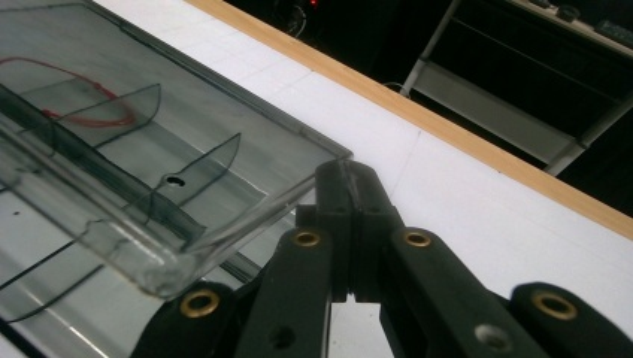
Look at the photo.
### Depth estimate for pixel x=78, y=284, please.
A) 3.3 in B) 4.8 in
B

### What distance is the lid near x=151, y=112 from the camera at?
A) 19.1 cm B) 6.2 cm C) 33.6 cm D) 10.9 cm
A

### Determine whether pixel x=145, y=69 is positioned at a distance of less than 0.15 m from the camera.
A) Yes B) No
B

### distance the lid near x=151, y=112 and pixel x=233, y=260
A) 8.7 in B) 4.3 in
B

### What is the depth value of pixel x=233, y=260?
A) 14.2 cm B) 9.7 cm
A

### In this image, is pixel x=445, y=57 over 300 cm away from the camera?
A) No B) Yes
A

